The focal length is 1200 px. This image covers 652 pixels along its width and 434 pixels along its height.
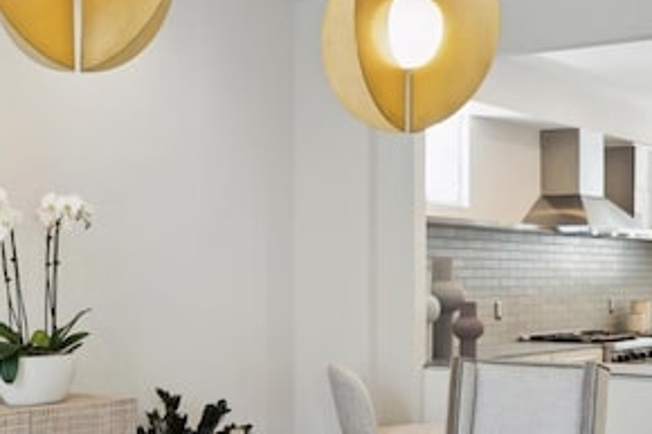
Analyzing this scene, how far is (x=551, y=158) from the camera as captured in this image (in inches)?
314

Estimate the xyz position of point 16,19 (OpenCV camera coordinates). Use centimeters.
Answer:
(-52, -33, 202)

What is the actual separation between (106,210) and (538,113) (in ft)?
10.6

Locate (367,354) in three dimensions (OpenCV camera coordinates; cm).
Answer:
(20, 68, 589)

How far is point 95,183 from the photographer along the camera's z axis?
4.90 m

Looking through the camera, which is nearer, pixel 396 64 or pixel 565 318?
pixel 396 64

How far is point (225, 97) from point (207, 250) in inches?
28.9

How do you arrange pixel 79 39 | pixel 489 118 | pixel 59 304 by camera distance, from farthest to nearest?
1. pixel 489 118
2. pixel 59 304
3. pixel 79 39

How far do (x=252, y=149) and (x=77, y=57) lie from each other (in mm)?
3708

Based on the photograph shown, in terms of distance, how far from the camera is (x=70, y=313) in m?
4.75

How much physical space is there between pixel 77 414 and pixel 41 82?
134cm

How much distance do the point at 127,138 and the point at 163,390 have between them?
1.08 m

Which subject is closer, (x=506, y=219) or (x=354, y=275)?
(x=354, y=275)

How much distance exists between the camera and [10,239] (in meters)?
4.48

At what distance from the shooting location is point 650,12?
5171 mm

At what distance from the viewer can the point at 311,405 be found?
598 centimetres

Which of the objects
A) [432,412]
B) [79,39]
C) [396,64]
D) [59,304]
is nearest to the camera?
[79,39]

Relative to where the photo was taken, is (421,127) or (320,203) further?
(320,203)

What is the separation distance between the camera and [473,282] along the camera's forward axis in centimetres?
729

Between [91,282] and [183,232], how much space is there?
0.62 m

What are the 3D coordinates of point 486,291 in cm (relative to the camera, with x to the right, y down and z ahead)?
(99, 46, 739)

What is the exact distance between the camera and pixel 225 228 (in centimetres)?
563

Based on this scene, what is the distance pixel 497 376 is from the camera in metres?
3.74
